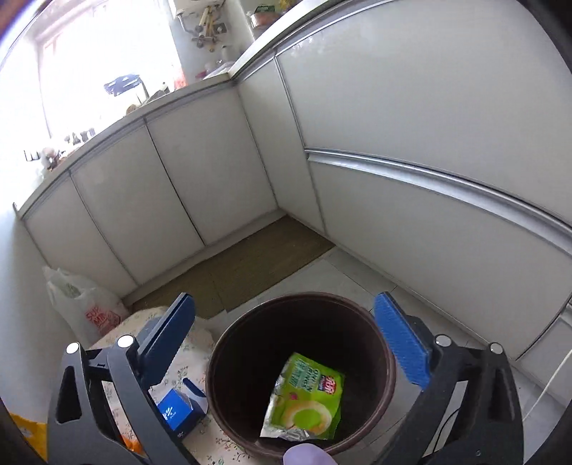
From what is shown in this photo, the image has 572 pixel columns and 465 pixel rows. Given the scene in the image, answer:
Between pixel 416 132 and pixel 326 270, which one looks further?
pixel 326 270

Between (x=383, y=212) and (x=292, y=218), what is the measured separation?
27.19 inches

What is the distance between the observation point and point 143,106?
0.623 meters

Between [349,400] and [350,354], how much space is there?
124 millimetres

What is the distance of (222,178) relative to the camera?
920 mm

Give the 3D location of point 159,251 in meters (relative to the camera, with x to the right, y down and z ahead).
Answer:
(-0.579, 0.082, 0.889)

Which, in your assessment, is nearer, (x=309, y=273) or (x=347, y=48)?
(x=347, y=48)

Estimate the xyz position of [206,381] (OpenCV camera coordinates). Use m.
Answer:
(-0.115, 0.210, 0.248)

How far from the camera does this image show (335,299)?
1.037 feet

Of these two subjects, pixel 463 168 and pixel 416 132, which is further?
pixel 416 132

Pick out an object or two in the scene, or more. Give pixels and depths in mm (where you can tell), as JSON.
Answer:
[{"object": "blue box", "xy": [179, 411]}, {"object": "brown mat", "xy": [236, 272], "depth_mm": 909}, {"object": "bin", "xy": [250, 357], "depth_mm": 347}, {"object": "green snack packet", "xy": [306, 402]}]

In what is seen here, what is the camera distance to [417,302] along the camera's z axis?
54.0cm

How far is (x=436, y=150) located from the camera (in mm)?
269

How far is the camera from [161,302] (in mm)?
872

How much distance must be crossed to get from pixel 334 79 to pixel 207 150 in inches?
25.07

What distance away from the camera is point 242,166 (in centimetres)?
94.1

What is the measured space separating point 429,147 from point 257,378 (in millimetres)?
513

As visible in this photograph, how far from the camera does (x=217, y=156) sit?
868 mm
